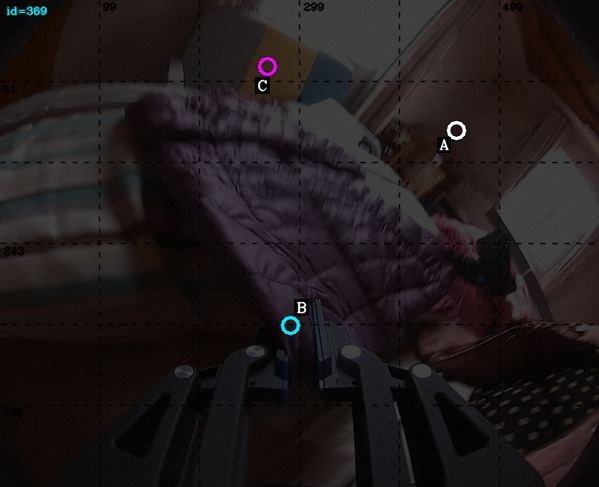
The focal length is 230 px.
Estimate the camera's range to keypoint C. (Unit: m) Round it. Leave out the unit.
1.0

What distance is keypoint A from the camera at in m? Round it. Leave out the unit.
2.1

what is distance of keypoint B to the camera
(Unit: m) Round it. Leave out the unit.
0.1

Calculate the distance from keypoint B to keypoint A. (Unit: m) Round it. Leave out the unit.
3.3

